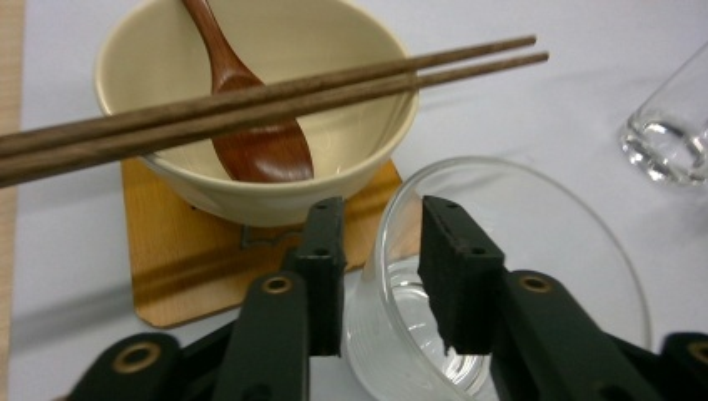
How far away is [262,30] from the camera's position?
184mm

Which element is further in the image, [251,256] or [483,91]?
[483,91]

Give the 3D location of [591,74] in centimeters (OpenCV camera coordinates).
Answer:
(20.1, -10.7, 30.2)

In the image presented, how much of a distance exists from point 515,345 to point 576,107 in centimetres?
27.2

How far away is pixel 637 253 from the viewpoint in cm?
21.1

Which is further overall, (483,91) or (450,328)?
(483,91)

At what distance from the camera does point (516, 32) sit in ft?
1.037

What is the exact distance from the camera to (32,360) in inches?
5.40

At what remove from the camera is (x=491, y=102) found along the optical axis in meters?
0.261

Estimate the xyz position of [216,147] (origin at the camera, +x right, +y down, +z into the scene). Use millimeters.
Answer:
(-60, -23, 158)

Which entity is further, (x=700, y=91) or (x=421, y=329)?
(x=700, y=91)

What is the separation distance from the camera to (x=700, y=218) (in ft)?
0.772

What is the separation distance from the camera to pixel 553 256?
0.203m

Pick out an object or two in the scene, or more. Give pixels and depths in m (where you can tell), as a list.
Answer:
- cream bowl (151, 50): 0.153 m
- clear glass (535, 251)
- wooden coaster (182, 268): 0.161 m
- brown spoon (251, 142): 0.162 m

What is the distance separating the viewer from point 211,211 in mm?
141

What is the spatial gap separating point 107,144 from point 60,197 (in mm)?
98

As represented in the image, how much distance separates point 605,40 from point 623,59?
0.026 meters

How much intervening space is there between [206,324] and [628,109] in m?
0.336
